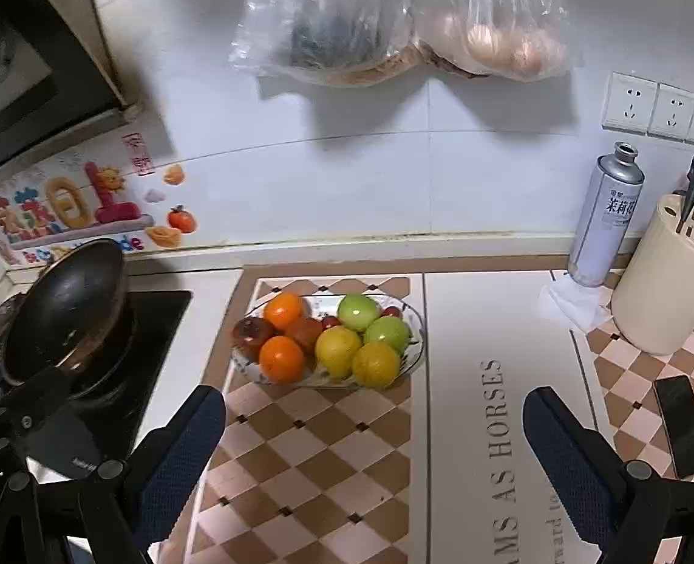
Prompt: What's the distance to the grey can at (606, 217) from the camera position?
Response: 44.4 cm

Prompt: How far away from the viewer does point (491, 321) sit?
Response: 53.2 cm

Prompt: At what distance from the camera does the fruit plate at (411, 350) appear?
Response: 49.9 cm

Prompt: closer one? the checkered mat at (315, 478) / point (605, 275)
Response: The checkered mat at (315, 478)

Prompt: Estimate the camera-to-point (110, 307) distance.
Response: 47.5 cm

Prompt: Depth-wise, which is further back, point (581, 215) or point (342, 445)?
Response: Point (581, 215)

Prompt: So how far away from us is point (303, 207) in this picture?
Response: 60.6 cm

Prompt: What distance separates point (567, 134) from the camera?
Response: 44.7 cm

